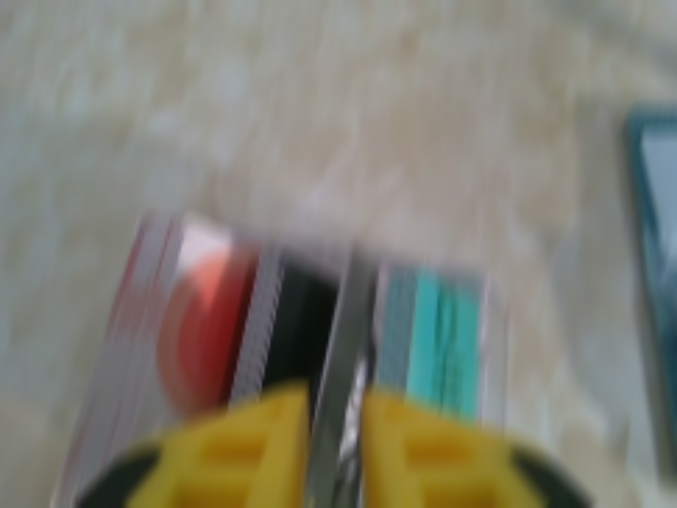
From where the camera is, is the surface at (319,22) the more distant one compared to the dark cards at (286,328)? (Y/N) Y
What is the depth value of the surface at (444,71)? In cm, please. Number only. 21.4
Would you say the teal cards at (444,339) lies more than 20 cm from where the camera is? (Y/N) N
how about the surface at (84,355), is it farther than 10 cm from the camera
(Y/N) Y
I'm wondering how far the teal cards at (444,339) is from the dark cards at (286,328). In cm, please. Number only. 5.3
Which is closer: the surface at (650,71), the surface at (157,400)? surface at (157,400)
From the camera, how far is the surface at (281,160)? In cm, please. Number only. 20.9
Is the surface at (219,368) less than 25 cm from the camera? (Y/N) Y
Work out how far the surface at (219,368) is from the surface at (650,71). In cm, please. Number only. 23.7
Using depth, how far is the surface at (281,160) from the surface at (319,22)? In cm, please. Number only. 9.0
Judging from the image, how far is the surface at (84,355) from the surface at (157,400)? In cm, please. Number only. 11.0
